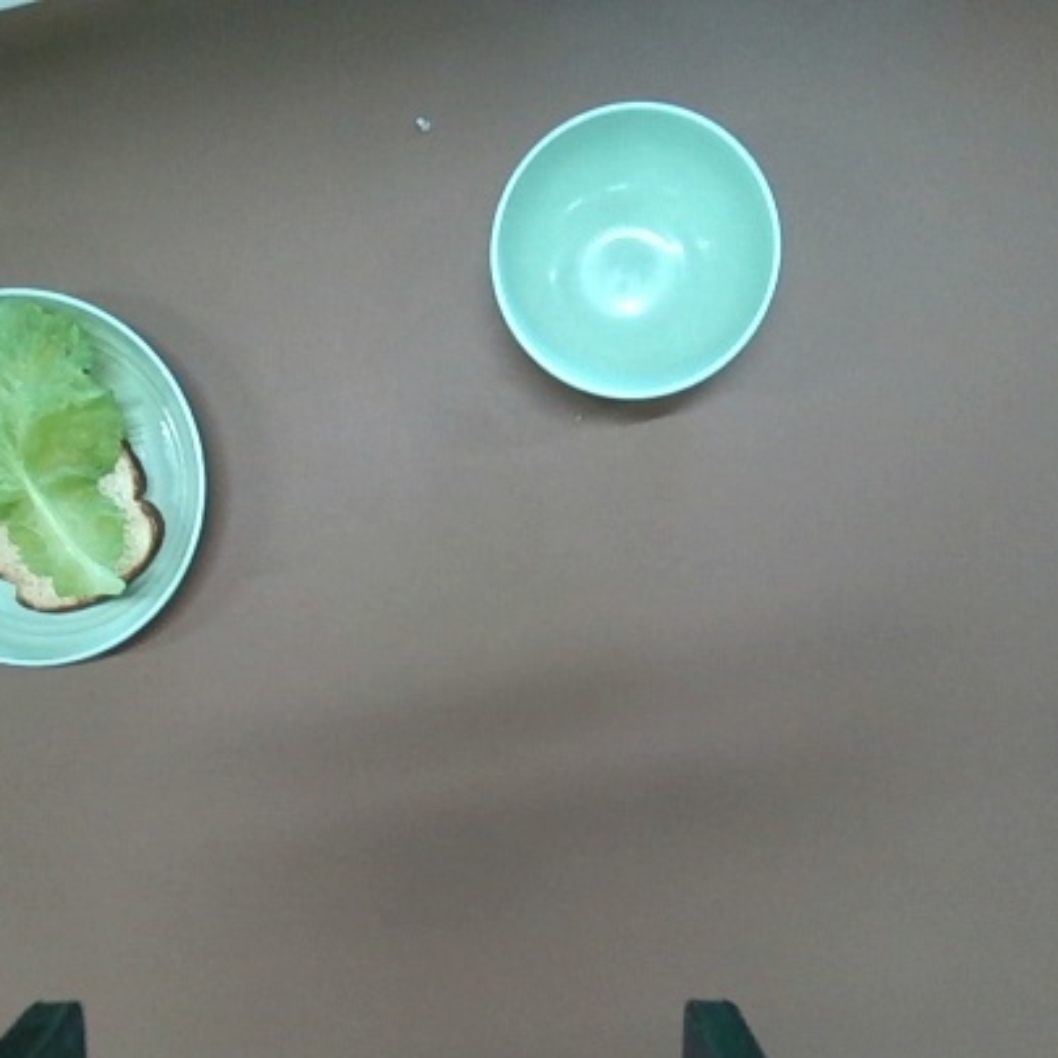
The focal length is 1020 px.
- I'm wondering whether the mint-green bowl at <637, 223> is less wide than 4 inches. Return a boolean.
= false
